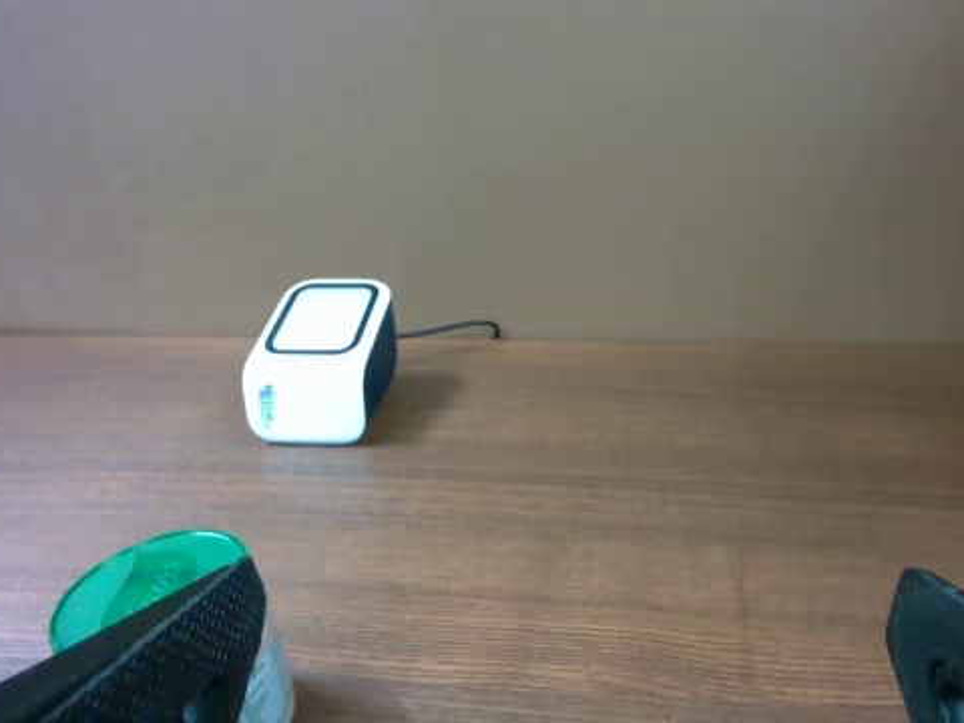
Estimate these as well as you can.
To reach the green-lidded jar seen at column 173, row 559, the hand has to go left.
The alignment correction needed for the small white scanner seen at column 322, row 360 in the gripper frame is 7 inches left and 5 inches down.
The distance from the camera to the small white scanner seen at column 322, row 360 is 18 inches.
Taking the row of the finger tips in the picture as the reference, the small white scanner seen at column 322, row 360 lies above it.
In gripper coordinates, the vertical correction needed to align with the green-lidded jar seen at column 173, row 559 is 4 inches down.
